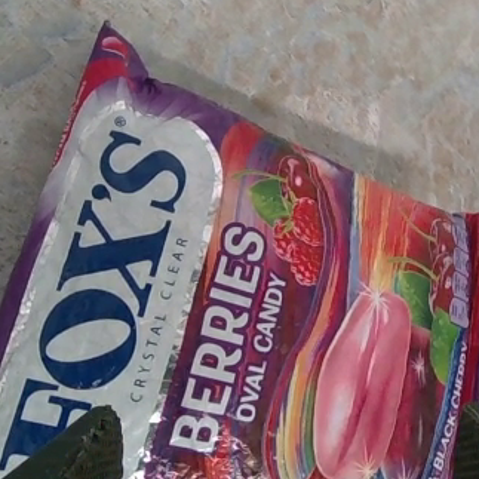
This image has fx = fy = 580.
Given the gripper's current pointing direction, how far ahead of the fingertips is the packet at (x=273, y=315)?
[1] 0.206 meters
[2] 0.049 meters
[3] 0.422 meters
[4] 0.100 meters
[2] 0.049 meters

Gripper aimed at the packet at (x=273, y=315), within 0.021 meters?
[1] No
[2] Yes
[2] Yes

